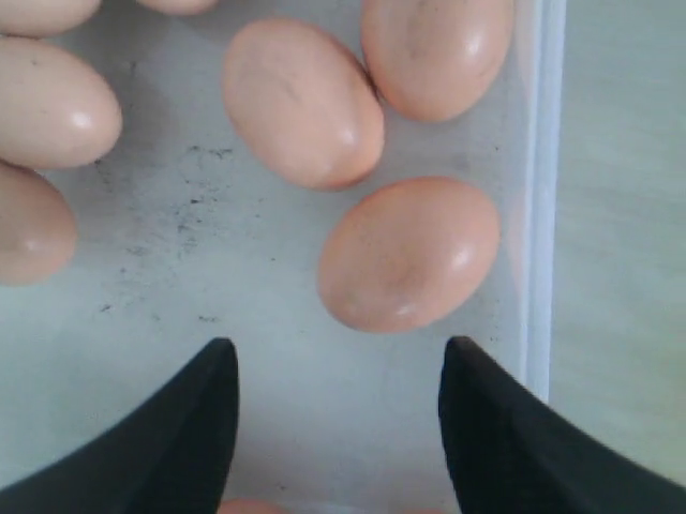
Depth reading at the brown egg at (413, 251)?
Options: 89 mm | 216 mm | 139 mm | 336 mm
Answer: 139 mm
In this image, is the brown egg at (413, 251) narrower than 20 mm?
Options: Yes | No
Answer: No
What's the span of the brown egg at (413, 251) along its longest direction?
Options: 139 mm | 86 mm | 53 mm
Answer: 53 mm
